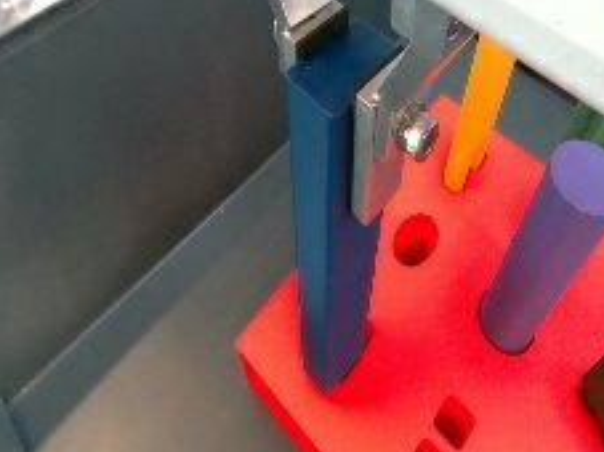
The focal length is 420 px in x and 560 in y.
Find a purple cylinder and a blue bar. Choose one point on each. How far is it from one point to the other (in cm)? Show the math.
Purple cylinder: at (581, 190), depth ≈ 17.2 cm
Blue bar: at (336, 253), depth ≈ 15.6 cm
Offset across the image ≈ 10.4 cm
Depth offset = 17.2 - 15.6 = 1.6 cm
Total distance = sqrt(offset across the image^2 + depth offset^2) = sqrt(10.4^2 + 1.6^2) = 10.5 cm
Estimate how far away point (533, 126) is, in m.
0.40
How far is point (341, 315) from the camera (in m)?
0.19
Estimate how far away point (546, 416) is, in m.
0.23
